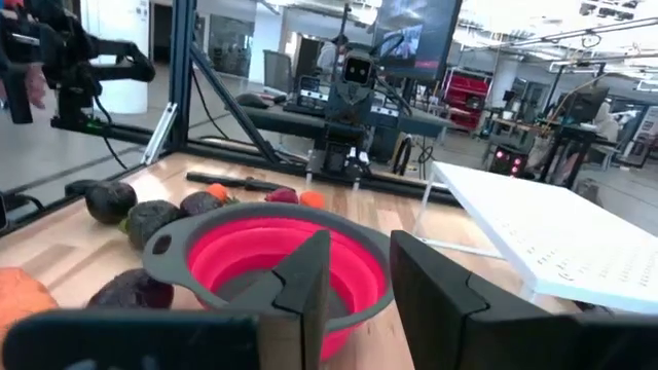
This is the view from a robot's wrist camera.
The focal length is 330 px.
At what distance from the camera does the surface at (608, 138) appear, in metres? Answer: 4.068 m
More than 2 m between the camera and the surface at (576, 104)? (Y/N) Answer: Y
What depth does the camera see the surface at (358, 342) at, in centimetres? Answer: 32.4 cm
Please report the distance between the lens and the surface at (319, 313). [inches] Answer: 3.1 in
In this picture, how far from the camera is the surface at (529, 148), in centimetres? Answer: 416.7 cm
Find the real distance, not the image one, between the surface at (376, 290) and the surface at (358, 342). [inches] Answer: 2.3 in
